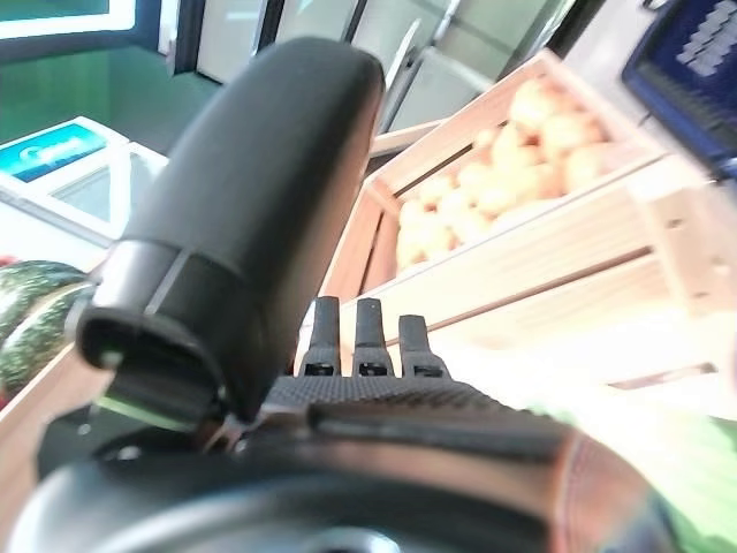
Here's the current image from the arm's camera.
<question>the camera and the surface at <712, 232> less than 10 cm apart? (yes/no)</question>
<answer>no</answer>
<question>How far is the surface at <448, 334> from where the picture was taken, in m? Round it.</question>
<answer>0.39 m</answer>
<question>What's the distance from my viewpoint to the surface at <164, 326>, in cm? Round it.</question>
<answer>5 cm</answer>
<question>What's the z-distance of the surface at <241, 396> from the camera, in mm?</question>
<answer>56 mm</answer>
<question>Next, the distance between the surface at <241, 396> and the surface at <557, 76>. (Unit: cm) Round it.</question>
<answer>59 cm</answer>
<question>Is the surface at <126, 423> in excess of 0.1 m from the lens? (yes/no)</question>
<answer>no</answer>
